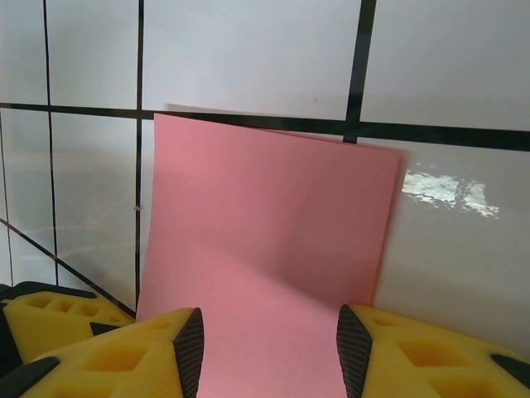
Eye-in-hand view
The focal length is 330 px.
The gripper is lined up with the pink-red paper seen at x=269, y=220 once it moves 0.001 m left and 0.020 m up.
In the pointing direction, the distance still to close between the jaws and the pink-red paper seen at x=269, y=220 is 0.025 m.
